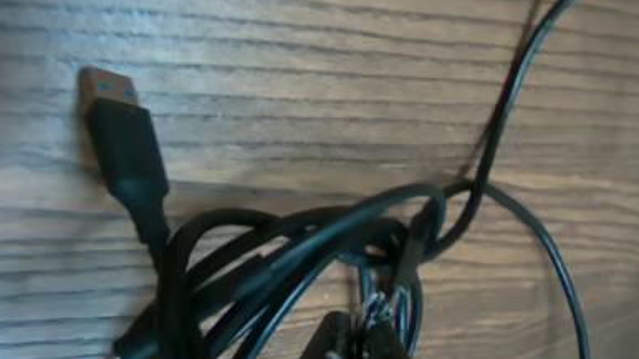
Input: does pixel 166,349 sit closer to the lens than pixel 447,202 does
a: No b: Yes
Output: b
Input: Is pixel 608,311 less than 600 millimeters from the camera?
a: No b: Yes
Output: b
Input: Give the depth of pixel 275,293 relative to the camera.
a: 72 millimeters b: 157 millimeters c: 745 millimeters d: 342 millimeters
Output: b
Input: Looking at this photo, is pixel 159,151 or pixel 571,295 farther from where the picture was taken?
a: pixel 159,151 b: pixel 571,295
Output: b
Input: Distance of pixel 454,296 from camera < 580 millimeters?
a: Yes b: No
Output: a
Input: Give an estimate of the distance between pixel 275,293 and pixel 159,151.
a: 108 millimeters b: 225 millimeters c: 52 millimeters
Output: c
